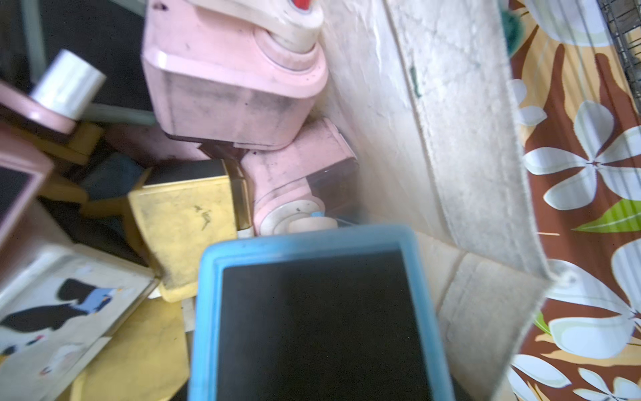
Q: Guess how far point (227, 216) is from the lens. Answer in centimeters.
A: In camera coordinates, point (227, 216) has a depth of 13.4 cm.
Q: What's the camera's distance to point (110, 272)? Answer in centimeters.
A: Along the camera's viewing axis, point (110, 272) is 10.3 cm out.
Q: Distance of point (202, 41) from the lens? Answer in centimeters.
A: The range from the camera to point (202, 41) is 9.2 cm.
